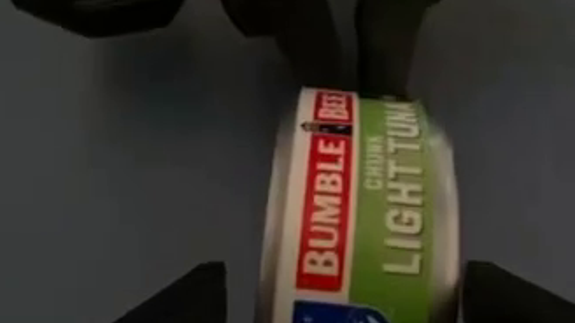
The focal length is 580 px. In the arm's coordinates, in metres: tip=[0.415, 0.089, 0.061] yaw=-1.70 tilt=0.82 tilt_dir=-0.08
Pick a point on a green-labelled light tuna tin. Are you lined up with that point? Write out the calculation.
Green-labelled light tuna tin: at (358, 290)
Spot straight below the gripper: (344, 284)
Error right in the picture ≈ 0.002 m
Error up in the picture ≈ -0.005 m
Picture right, in the arm's axes = (cos(yaw), sin(yaw)) = (cos(-1.70), sin(-1.70)) = (-0.129, -0.992)
Picture up, in the arm's axes = (-sin(yaw), cos(yaw)) = (0.992, -0.129)
Move = error right * picture right + error up * picture up = 0.002 * (-0.129, -0.992) + (-0.005) * (0.992, -0.129) = (-0.005, -0.001) m
Target = tip + move = (0.415, 0.089) + (-0.005, -0.001) = (0.410, 0.088) m
Distance to move = sqrt((-0.005)^2 + (-0.001)^2) = 0.005 m
Lined up (within 0.02 m)? 0.005 < 0.02, so yes
